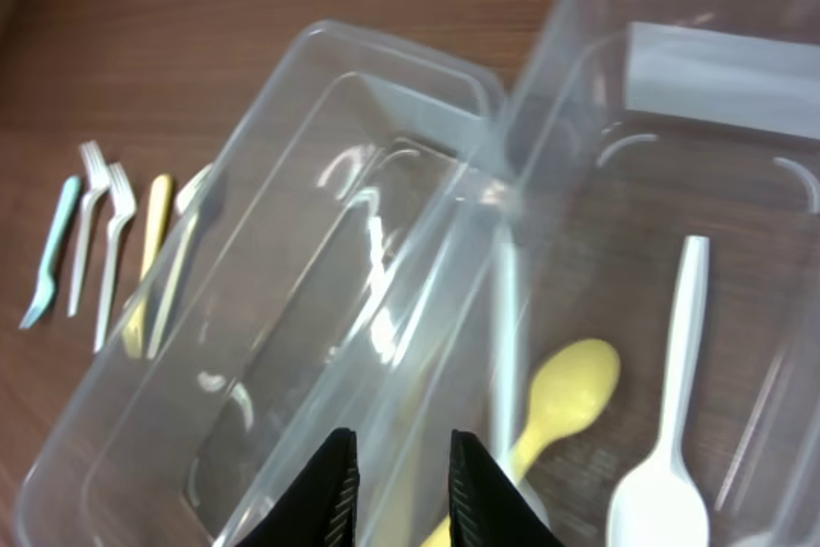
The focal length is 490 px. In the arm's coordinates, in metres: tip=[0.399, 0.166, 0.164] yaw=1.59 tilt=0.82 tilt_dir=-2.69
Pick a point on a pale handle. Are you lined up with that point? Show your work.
Pale handle: pixel (691, 275)
Spot straight below the gripper: (543, 436)
Offset right in the picture: about 0.074 m
Offset up in the picture: about 0.074 m
Picture right, in the arm's axes = (cos(yaw), sin(yaw)) = (cos(1.59), sin(1.59)) = (-0.019, 1.000)
Picture up, in the arm's axes = (-sin(yaw), cos(yaw)) = (-1.000, -0.019)
Move = offset right * picture right + offset up * picture up = 0.074 * (-0.019, 1.000) + 0.074 * (-1.000, -0.019) = (-0.075, 0.073) m
Goal = tip + move = (0.399, 0.166) + (-0.075, 0.073) = (0.324, 0.239) m
Length of the move = sqrt((-0.075)^2 + 0.073^2) = 0.105 m
Lined up (within 0.02 m)? 0.105 >= 0.02, so no
